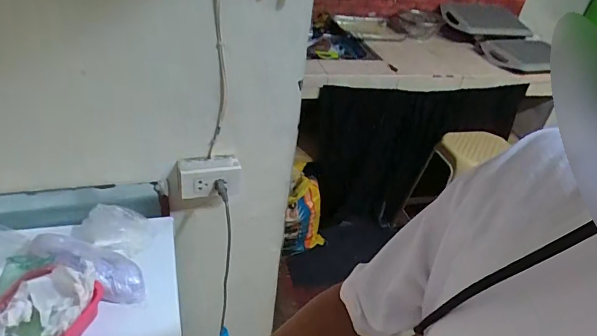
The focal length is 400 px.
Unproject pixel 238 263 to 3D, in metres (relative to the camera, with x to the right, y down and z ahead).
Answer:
(-0.154, 0.247, 1.033)

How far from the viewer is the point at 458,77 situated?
1.622 meters

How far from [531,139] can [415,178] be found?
1.708m

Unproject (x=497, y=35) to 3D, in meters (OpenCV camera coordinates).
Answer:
(0.926, -0.613, 1.865)

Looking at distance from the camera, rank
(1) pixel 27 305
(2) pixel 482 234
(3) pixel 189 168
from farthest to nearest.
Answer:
1. (3) pixel 189 168
2. (1) pixel 27 305
3. (2) pixel 482 234

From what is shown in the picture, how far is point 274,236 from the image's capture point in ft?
3.435

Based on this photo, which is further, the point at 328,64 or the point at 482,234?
the point at 328,64

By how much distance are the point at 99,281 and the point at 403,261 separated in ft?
1.684

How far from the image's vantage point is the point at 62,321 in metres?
0.570

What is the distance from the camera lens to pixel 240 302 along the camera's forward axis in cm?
110.0

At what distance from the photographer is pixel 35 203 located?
0.784m

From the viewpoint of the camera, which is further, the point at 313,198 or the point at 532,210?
the point at 313,198

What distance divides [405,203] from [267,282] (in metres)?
1.114

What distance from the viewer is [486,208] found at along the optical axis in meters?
0.278

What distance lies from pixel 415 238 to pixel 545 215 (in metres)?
0.131

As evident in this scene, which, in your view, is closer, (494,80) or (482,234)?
(482,234)

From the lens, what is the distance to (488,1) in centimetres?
182.5

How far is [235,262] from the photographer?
1.021 meters

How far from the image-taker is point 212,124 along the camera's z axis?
1017mm

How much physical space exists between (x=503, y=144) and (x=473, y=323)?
68.66 inches

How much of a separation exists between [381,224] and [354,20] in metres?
1.006

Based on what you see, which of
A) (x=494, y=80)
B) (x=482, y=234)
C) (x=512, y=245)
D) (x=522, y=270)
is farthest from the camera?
(x=494, y=80)

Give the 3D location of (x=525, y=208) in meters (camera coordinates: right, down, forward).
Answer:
(0.139, 0.025, 0.247)
